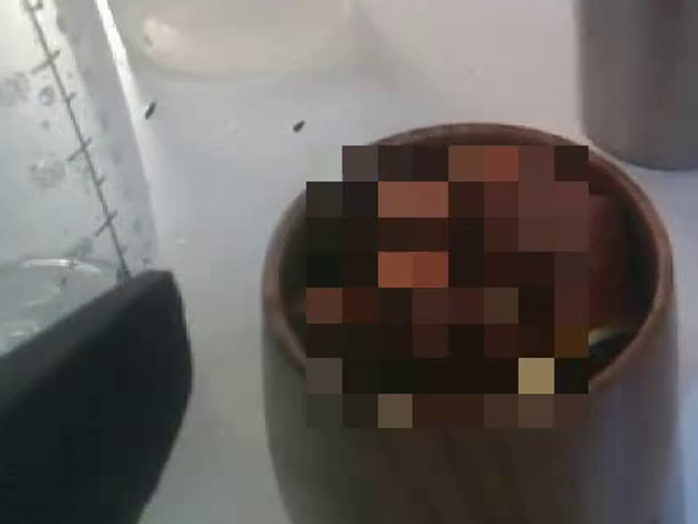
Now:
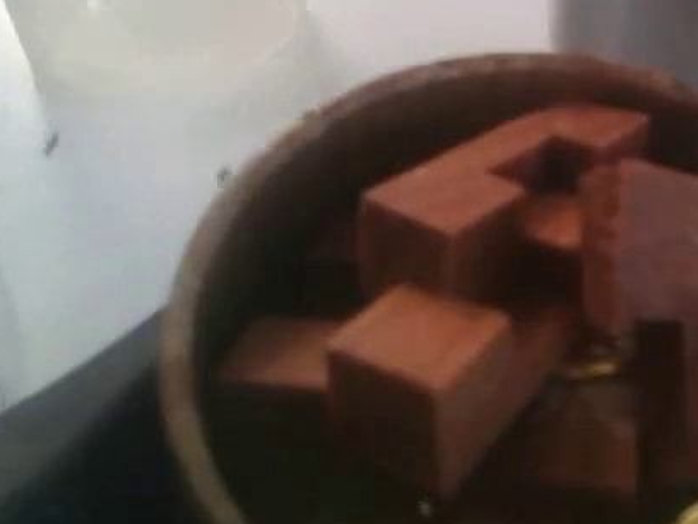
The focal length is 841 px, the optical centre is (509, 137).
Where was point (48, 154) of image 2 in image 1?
[148, 117]
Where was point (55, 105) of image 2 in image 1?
[147, 78]
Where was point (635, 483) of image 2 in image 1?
on the gripper
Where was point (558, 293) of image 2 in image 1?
moved
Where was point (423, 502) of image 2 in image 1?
on the gripper
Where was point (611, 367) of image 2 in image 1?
moved
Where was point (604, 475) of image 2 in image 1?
on the gripper
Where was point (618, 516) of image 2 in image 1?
on the gripper
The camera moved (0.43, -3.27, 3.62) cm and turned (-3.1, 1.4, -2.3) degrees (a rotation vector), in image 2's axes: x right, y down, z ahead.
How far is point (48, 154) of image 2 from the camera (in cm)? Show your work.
Match in image 1: (148, 117)
Lens distortion: small
Without the rotation = (148, 117) rotated by (3.1, -1.4, 2.3) degrees = (124, 56)
Shift in y = 56 - 154 = -98 px
Pixels from centre = 56 - 137 = -81 px
Depth = (focal length * move down - pixels from centre * move ahead) / shift = (841 * (-3.27) - (-81) * 3.62) / (-98) = (-2750.07 - (-293.22)) / (-98) = -2456.85 / (-98) = 25.1 cm
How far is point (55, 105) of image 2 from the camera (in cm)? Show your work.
Match in image 1: (147, 78)
Lens distortion: small
Without the rotation = (147, 78) rotated by (3.1, -1.4, 2.3) degrees = (124, 16)
Shift in y = 16 - 105 = -89 px
Pixels from centre = 16 - 137 = -121 px
Depth = (focal length * move down - pixels from centre * move ahead) / shift = (841 * (-3.27) - (-121) * 3.62) / (-89) = (-2750.07 - (-438.02)) / (-89) = -2312.05 / (-89) = 26.0 cm
